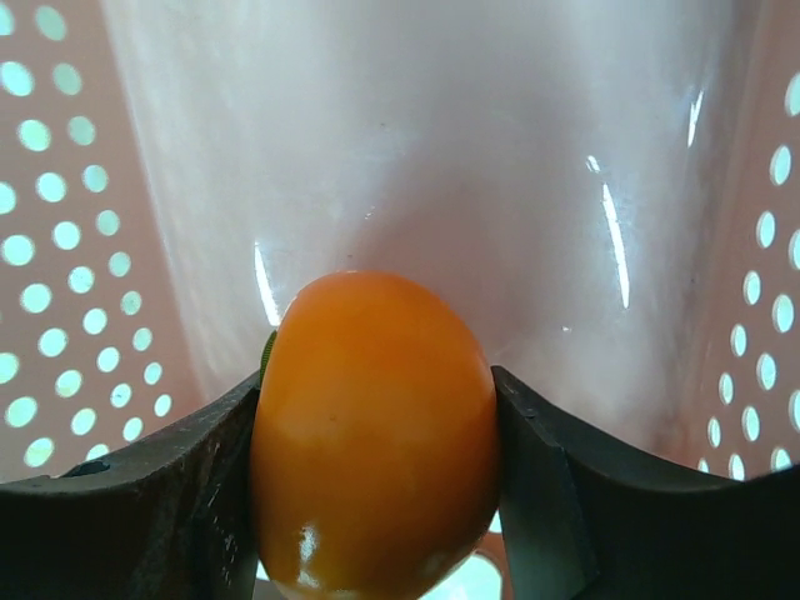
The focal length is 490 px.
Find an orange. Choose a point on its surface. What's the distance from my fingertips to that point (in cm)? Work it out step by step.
Where the fingertips would meet: pixel (387, 370), depth: about 14.9 cm
Orange: pixel (376, 450), depth: about 9.6 cm
Forward = object depth - fingertip depth = 9.6 - 14.9 = -5.3 cm
Right of the fingertips: about -0.1 cm
Down from the fingertips: about 0.8 cm
Total distance = sqrt(forward^2 + right^2 + down^2) = sqrt((-5.3)^2 + (-0.1)^2 + 0.8^2) = 5.4 cm
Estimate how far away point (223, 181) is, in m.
0.170
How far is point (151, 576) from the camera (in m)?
0.065
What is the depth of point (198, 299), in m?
0.195
